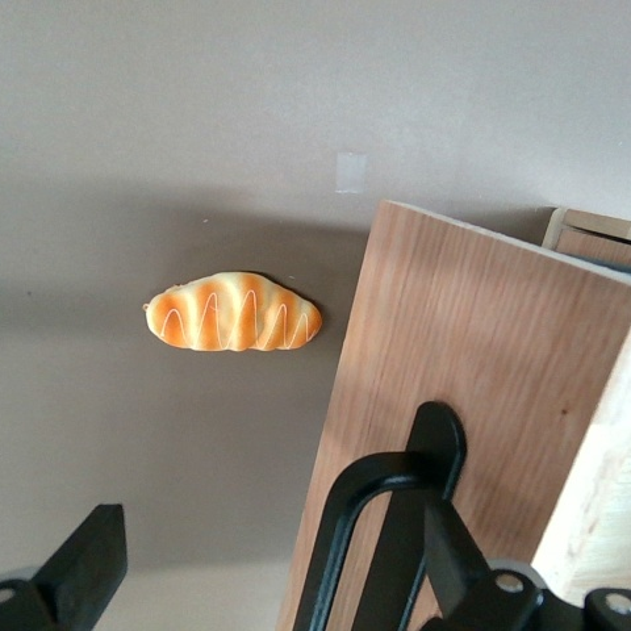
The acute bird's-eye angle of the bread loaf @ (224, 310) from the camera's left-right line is 8°.
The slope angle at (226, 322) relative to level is 3°.
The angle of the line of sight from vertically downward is 25°.
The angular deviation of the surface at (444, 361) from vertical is 3°.
